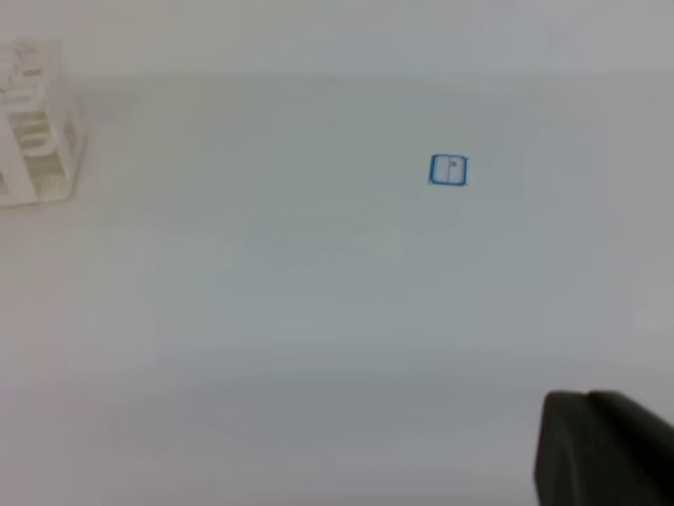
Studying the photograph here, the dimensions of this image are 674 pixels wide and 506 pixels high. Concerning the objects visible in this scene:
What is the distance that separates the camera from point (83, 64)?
1.812 feet

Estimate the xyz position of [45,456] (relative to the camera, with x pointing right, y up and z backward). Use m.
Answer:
(-0.121, -0.080, -0.281)

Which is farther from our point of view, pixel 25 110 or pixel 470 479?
pixel 25 110

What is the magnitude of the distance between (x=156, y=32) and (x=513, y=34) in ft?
1.015

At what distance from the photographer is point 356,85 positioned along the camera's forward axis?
56.3 cm

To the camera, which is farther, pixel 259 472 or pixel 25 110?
pixel 25 110

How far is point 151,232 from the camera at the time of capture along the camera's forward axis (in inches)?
15.68

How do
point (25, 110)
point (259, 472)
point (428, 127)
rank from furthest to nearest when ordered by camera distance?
1. point (428, 127)
2. point (25, 110)
3. point (259, 472)

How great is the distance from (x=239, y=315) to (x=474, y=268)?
0.145m

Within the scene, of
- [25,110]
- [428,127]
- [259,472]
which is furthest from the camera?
[428,127]

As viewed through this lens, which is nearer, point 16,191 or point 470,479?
point 470,479

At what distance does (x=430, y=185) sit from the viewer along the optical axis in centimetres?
45.3

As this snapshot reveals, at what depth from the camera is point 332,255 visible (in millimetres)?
391

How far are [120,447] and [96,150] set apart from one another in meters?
0.255

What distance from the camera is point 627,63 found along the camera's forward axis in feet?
1.958

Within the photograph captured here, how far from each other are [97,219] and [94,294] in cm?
6.9

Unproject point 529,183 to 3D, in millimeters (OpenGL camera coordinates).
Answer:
(145, 63, -459)

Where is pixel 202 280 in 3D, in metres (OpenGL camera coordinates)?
(-0.071, -0.005, -0.368)

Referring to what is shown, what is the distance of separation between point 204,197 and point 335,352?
0.158 meters

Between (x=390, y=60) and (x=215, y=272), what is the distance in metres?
0.303

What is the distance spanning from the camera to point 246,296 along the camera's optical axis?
0.360m

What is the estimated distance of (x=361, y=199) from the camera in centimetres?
43.6

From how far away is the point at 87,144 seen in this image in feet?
1.546
